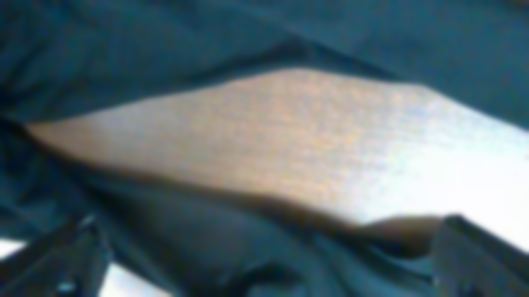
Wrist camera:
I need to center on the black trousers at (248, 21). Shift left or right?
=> left
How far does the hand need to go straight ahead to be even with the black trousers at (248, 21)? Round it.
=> 19 centimeters
